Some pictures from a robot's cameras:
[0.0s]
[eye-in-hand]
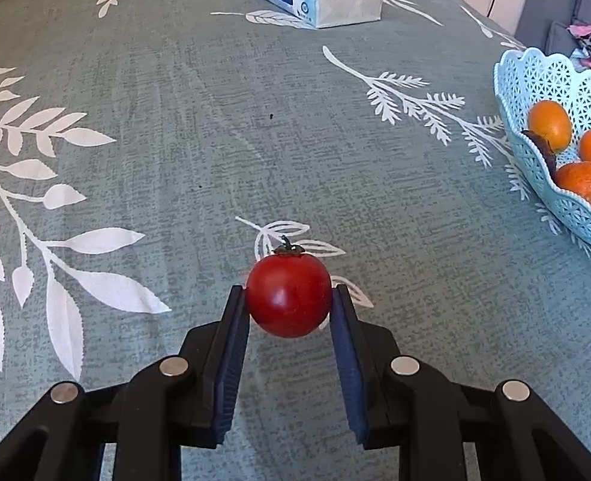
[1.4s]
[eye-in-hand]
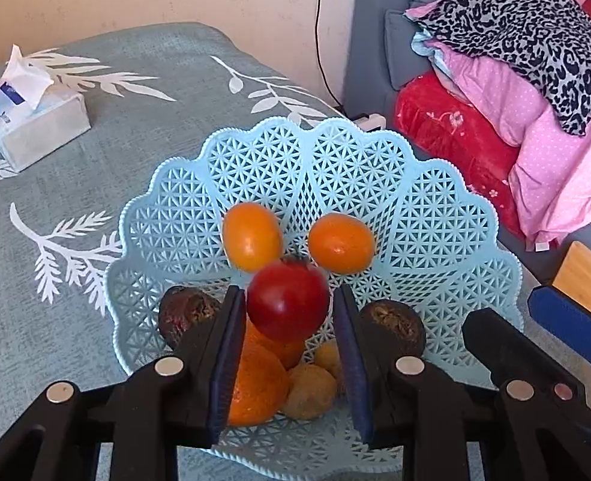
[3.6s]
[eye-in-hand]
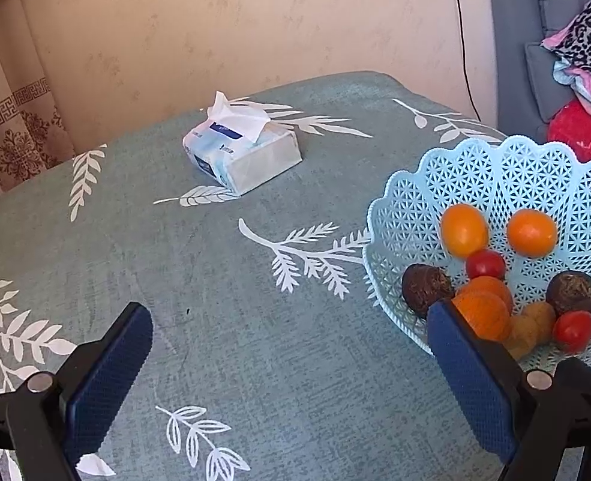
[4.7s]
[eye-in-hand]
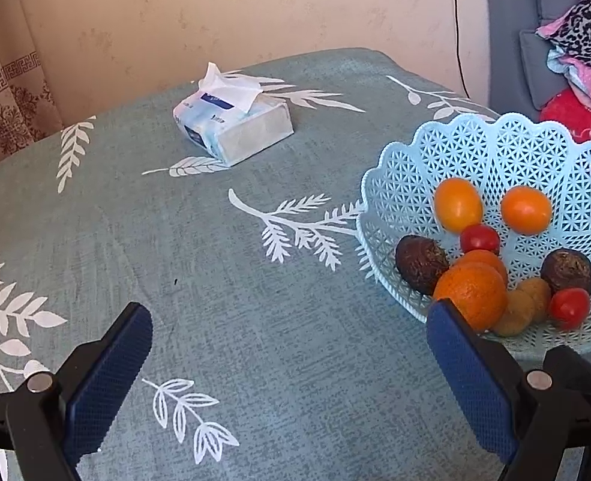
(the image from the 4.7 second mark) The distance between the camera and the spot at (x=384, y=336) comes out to 0.217 m.
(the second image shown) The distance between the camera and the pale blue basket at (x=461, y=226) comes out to 0.214 m.
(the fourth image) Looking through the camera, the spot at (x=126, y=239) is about 0.318 m away.
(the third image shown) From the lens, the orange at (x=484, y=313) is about 0.165 m away.
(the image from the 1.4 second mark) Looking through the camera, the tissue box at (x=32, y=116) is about 0.247 m away.
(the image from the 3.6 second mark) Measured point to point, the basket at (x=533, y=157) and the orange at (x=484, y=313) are 0.176 m apart.
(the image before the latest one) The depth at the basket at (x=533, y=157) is 0.259 m.
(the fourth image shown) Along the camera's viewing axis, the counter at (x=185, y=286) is 0.272 m out.
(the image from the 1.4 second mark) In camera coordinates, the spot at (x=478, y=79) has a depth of 1.084 m.
